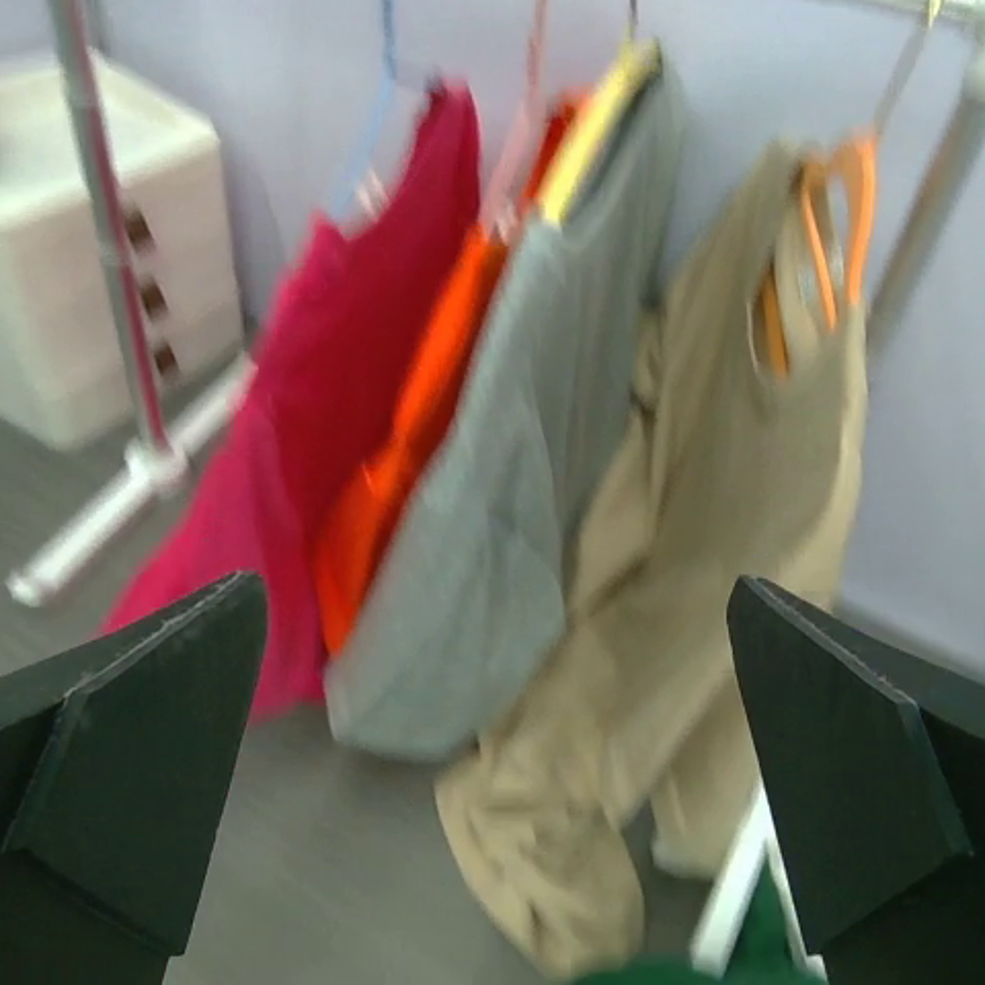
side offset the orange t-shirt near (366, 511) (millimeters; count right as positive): -73
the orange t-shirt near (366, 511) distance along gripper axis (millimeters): 183
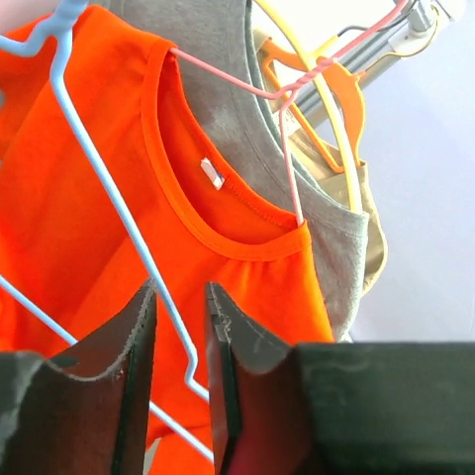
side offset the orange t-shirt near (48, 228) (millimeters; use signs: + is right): -157
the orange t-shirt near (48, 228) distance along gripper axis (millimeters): 211
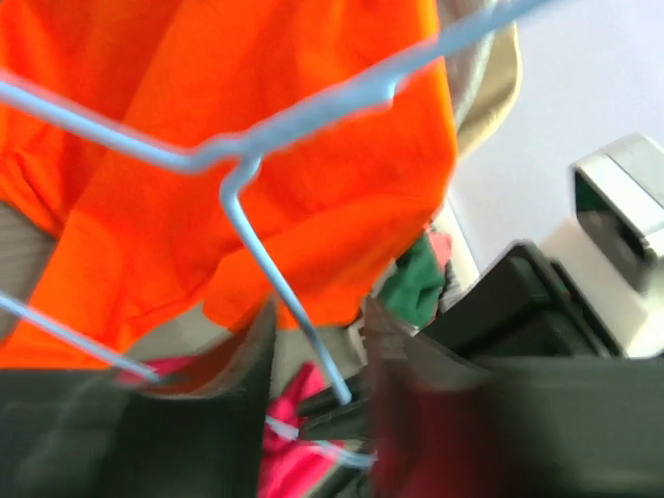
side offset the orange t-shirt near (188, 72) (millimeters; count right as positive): -97
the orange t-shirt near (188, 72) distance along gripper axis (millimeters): 198
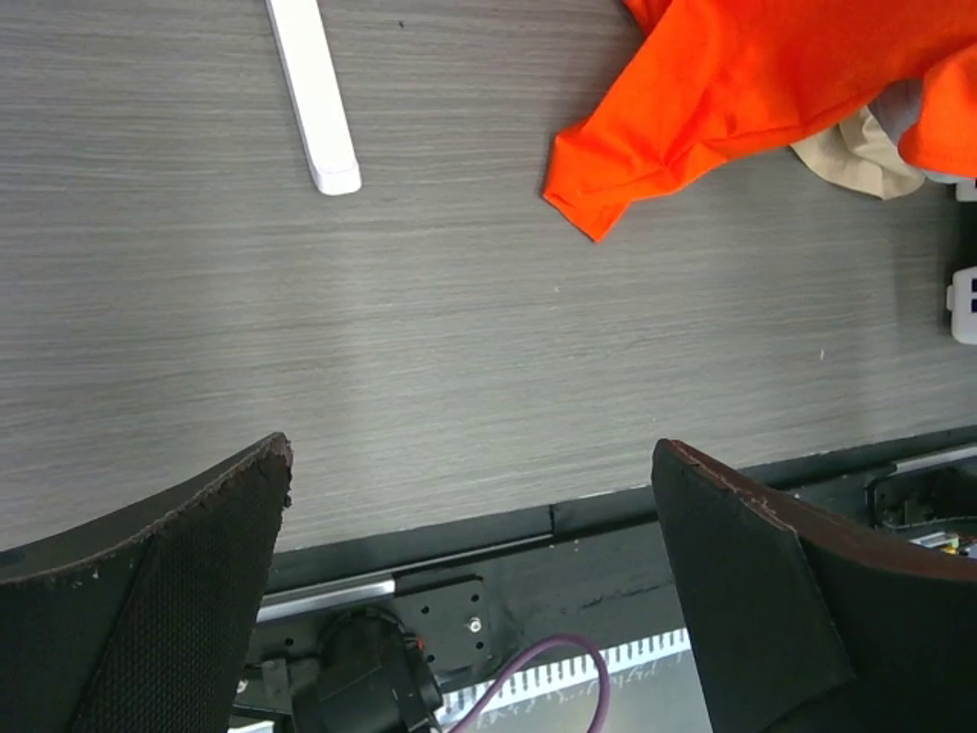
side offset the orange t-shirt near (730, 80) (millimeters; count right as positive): 181
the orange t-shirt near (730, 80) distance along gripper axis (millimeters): 355
